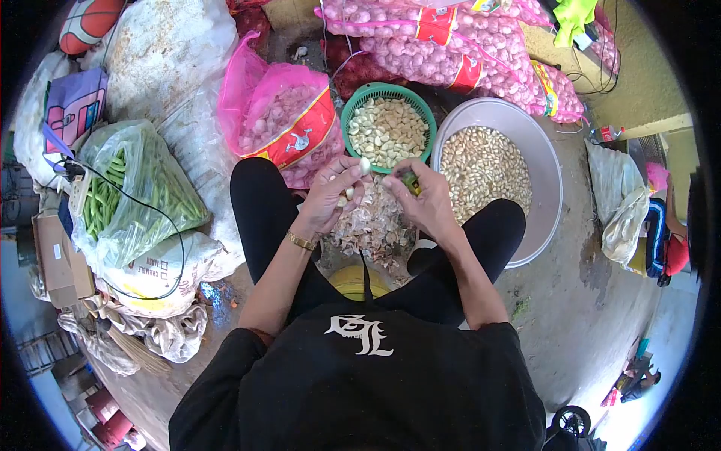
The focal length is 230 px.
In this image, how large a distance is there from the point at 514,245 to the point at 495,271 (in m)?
0.07

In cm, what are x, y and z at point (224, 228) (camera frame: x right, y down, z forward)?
(-34.7, 0.7, 56.4)

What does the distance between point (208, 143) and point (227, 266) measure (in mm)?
399

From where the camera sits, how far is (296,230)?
0.34 m

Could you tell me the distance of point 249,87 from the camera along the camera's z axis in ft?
1.59

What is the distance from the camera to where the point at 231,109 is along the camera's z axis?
47.2cm

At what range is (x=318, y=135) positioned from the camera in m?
0.54

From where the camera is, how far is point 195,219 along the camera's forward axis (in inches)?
18.07

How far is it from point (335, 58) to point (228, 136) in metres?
0.50

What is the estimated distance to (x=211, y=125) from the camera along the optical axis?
42.1 centimetres

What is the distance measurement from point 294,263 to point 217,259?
41.2 centimetres

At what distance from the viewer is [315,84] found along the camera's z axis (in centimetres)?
51.1

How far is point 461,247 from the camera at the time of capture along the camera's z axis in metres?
0.31

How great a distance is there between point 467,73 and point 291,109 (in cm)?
58.7

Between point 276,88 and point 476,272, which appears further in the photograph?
point 276,88

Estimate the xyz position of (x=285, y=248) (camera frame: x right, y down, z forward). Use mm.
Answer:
(-102, 34, 344)

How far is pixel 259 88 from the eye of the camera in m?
0.50

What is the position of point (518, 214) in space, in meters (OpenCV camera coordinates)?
(0.337, -0.024, 0.382)

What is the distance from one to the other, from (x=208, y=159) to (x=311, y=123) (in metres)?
0.26

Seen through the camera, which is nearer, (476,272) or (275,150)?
(476,272)
